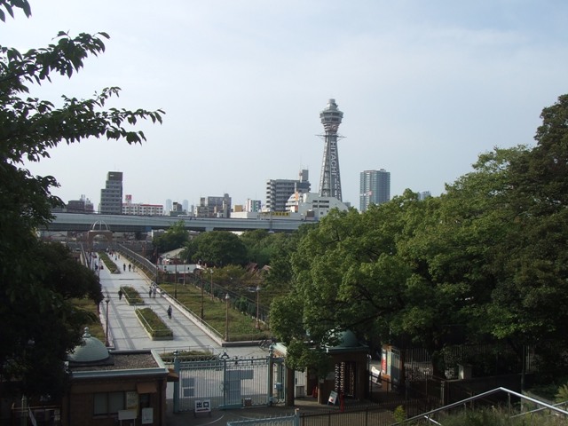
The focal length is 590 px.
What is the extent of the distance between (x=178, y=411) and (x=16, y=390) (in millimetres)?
5678

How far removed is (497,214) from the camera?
67.1 feet

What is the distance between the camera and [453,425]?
1051 centimetres

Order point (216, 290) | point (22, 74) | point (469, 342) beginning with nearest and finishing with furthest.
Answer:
1. point (22, 74)
2. point (469, 342)
3. point (216, 290)

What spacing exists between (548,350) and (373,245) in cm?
675

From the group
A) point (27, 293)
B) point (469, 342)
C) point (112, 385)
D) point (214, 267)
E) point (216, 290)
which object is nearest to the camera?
point (27, 293)

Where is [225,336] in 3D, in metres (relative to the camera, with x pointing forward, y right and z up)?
(31.70, -3.13, -6.67)

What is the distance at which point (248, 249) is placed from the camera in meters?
75.0

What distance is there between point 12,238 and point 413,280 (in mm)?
14019

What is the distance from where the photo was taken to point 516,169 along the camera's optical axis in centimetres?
2011

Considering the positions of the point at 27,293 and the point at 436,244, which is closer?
the point at 27,293

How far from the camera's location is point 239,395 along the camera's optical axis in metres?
19.9

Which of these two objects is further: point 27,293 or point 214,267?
point 214,267

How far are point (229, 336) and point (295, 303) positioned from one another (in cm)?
1256

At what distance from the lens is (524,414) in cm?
1064

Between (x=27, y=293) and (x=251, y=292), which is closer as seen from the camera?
(x=27, y=293)

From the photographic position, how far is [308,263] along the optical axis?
76.1 feet

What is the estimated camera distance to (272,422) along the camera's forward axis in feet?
52.6

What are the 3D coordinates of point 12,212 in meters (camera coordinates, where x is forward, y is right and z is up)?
(7.00, -3.22, 0.01)

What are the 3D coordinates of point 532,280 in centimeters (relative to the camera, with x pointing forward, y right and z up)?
(1656, 698, -191)

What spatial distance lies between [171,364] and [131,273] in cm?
4685

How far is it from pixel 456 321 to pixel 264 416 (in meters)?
6.87

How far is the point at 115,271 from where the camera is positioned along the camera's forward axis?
6844cm
